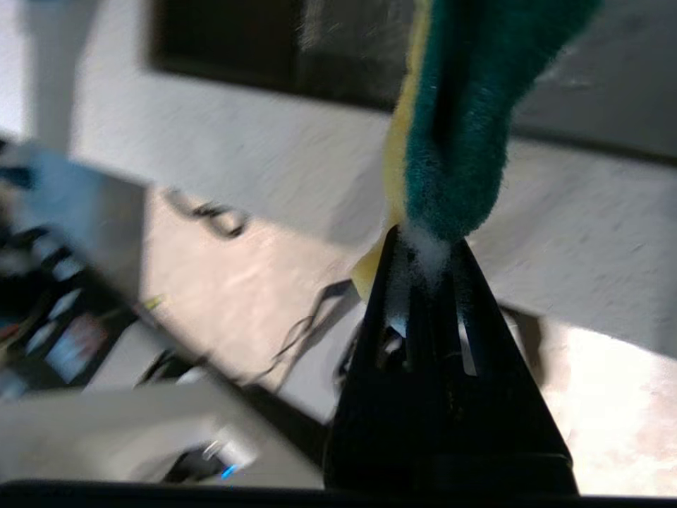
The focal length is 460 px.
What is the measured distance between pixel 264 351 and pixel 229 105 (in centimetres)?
131.1

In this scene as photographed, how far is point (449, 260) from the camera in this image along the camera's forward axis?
0.099m

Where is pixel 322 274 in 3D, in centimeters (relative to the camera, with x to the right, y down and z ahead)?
(-4.5, 6.3, 142.1)

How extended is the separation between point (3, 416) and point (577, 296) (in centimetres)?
34.0

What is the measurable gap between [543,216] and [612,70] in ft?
0.836

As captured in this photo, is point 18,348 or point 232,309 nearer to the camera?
point 18,348

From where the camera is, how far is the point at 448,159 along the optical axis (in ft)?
0.313

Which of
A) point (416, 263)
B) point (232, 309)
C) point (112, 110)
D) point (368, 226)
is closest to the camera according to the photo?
point (416, 263)

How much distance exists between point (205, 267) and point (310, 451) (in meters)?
1.326

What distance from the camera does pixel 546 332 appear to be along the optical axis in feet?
3.504

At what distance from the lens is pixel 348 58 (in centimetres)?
55.8

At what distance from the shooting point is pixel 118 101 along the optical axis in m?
0.462

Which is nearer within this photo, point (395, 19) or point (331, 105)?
point (331, 105)

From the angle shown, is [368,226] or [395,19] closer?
[368,226]

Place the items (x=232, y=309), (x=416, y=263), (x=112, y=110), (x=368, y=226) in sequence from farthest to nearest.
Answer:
(x=232, y=309) → (x=112, y=110) → (x=368, y=226) → (x=416, y=263)

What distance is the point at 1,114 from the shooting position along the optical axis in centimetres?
57.4

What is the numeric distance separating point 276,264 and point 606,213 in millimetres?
1323

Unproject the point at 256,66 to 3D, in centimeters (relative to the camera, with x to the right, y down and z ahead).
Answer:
(-9.2, -21.2, 52.7)

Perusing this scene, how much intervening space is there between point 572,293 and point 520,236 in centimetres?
4.6

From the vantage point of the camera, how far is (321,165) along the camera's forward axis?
1.131 feet

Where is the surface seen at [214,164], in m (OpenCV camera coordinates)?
(-0.105, -0.077, 0.404)

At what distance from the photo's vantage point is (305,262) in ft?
4.757

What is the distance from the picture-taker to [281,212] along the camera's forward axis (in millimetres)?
371
